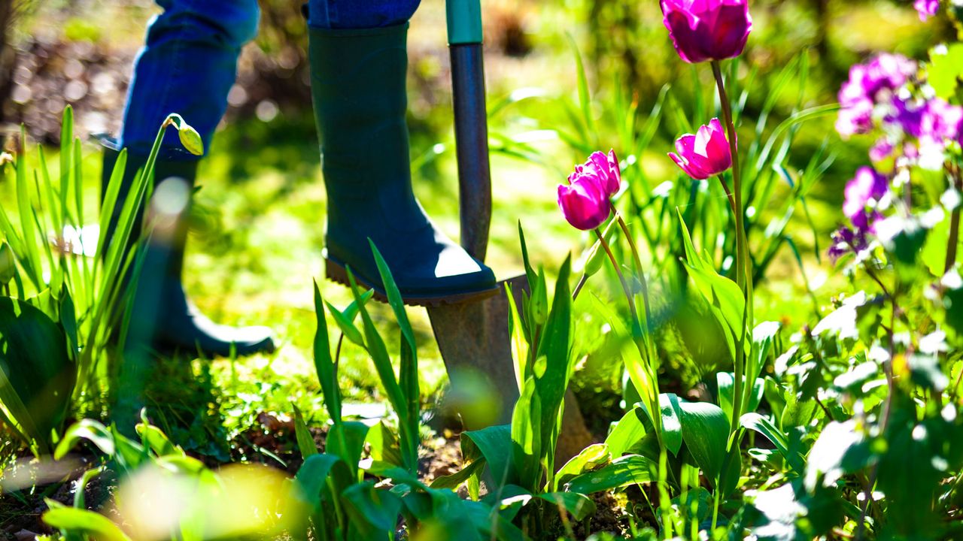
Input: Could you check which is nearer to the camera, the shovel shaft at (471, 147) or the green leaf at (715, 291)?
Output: The green leaf
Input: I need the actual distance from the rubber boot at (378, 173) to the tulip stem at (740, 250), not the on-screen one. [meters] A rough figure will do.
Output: ~0.7 metres
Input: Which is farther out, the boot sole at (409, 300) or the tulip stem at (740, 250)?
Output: The boot sole
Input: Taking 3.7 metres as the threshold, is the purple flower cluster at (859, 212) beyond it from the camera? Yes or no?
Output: No
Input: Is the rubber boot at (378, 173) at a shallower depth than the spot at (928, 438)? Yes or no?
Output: No
